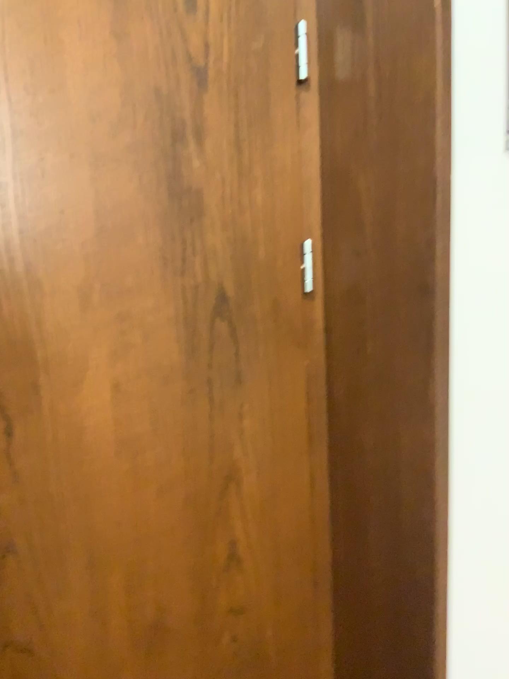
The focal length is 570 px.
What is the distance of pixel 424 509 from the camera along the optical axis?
2.71ft

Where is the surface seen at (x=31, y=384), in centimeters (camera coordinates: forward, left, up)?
(83, 32, -8)

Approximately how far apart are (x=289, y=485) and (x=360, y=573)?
0.67 feet

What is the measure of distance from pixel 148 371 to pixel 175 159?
0.33 m

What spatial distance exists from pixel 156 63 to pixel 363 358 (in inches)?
21.9

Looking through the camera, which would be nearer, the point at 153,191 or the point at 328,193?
the point at 153,191

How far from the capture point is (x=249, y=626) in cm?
102

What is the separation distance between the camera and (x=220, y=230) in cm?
91

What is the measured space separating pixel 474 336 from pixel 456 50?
0.38 metres

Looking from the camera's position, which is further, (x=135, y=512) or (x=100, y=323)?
(x=135, y=512)

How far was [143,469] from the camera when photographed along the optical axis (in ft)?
2.97

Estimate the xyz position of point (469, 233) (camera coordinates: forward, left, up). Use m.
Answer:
(0.77, -0.30, 0.13)

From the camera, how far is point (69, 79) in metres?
0.79

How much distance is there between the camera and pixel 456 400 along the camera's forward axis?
803mm

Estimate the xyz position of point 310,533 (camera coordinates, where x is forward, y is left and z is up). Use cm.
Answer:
(104, -10, -37)

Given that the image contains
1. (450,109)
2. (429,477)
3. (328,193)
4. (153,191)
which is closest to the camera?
(450,109)

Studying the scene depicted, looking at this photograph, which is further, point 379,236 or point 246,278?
point 246,278

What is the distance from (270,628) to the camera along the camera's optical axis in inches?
41.0

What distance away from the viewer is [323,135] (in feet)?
3.09

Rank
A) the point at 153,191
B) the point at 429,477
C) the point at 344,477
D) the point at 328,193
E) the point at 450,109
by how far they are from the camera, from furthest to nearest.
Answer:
1. the point at 344,477
2. the point at 328,193
3. the point at 153,191
4. the point at 429,477
5. the point at 450,109

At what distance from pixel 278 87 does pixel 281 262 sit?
0.28 meters

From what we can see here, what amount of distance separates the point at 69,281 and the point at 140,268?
0.11 meters

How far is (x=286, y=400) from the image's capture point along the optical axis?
990 mm
